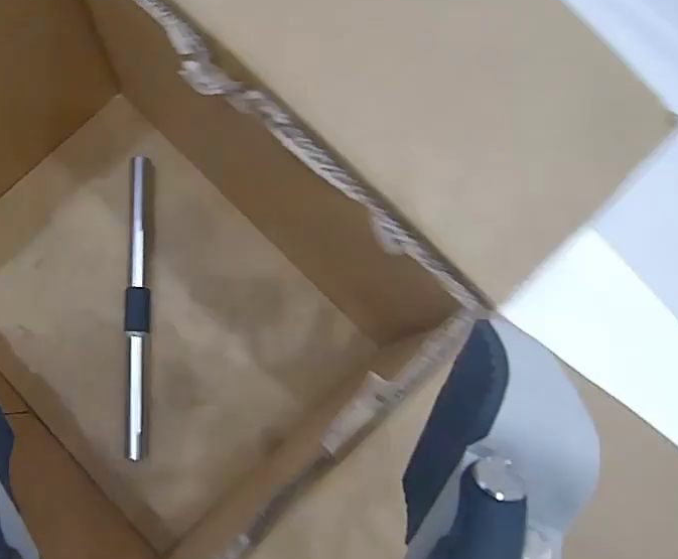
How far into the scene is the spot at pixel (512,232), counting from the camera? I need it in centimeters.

Estimated at 22.9 cm.

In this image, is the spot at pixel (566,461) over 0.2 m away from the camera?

Nope

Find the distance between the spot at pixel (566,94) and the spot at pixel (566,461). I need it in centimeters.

Best guess: 20.5 cm.

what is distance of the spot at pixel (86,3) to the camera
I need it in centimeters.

Somewhere near 29.0 cm.

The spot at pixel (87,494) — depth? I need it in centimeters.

The camera is 29.4 cm from the spot at pixel (87,494).

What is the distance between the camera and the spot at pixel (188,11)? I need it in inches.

9.1 in, roughly.

